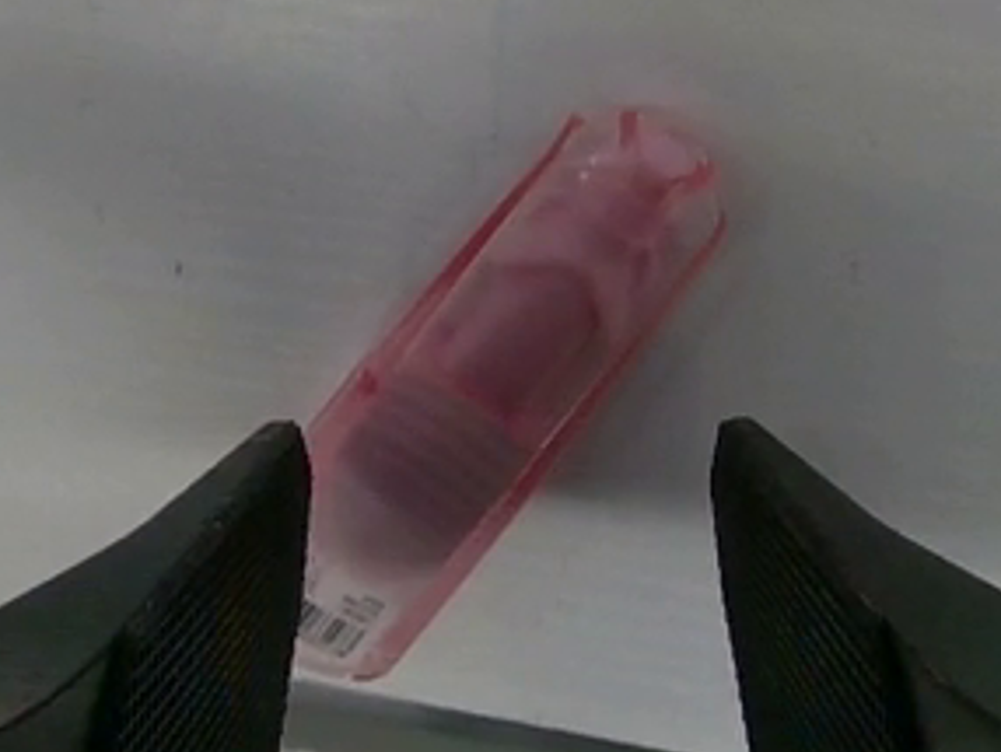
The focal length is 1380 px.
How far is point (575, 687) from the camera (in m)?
0.183
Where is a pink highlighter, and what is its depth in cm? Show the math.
Pixel: (432, 445)
Edge pixels: (401, 322), (559, 449)
Apparent size = √((559 − 401)² + (449 − 322)²) = 203 px
True size ≈ 2.3 cm
Distance from the camera = focal length × true size / apparent size = 1380 × 2.3 / 203 = 15.6 cm
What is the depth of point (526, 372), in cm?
15.0
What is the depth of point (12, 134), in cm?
16.0
